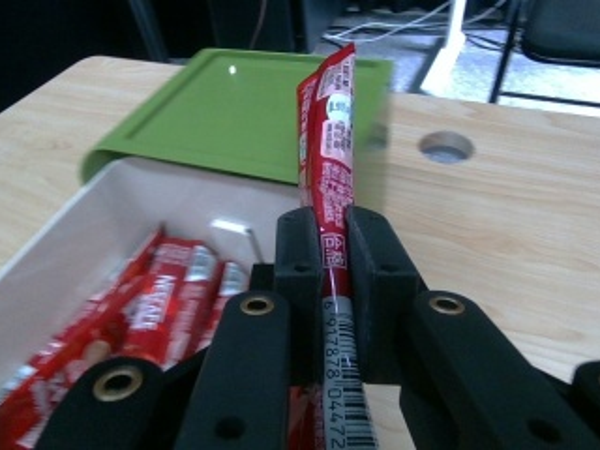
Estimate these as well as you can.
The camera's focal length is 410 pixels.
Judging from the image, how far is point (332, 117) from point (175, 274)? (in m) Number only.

0.140

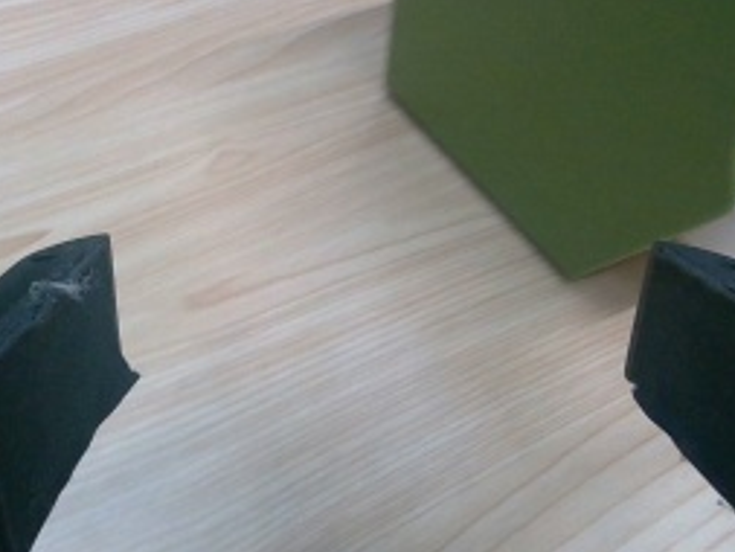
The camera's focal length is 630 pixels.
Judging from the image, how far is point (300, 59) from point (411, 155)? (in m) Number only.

0.078

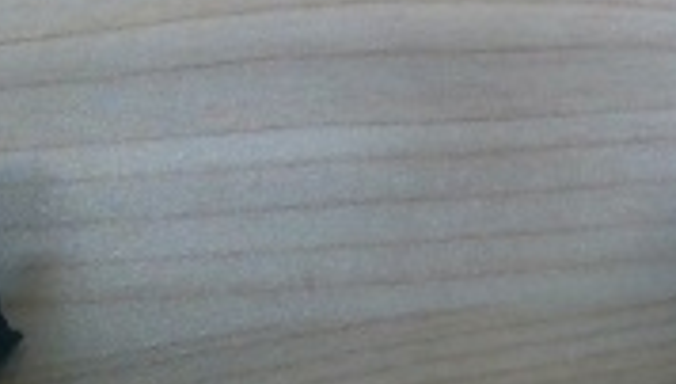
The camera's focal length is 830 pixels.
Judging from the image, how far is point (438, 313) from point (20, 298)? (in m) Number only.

0.051

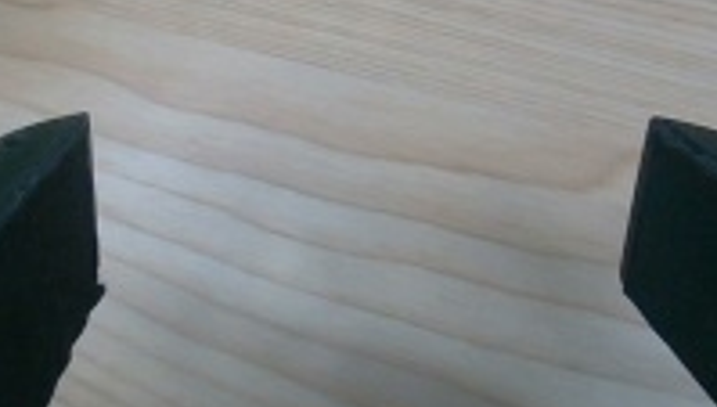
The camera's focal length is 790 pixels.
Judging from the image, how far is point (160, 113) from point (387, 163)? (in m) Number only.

0.049

